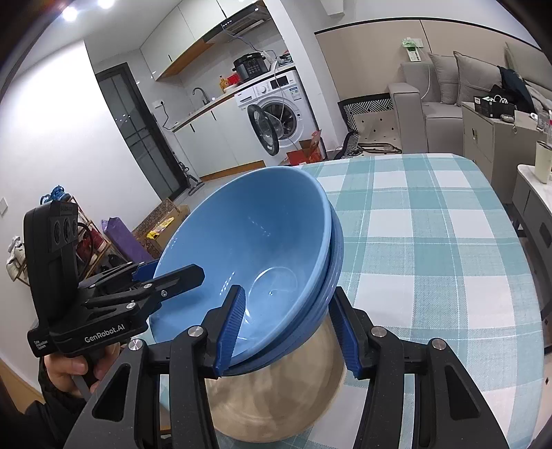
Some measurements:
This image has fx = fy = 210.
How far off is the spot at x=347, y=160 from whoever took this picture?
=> Close to 56.1 cm.
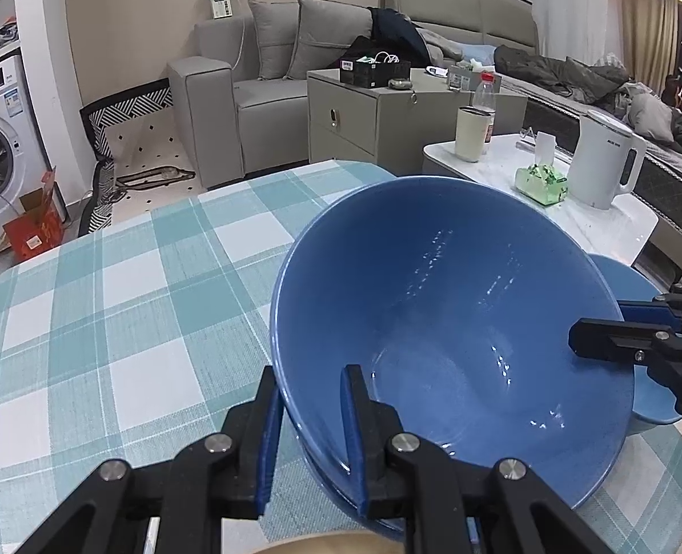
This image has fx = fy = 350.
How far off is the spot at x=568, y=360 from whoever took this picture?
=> Close to 15.6 cm.
